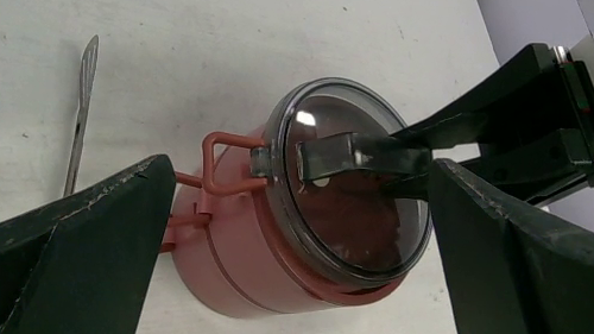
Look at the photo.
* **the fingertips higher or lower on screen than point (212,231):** Higher
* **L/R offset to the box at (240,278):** Left by 4.4 cm
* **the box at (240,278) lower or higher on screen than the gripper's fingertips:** Lower
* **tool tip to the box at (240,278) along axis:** 2.9 cm
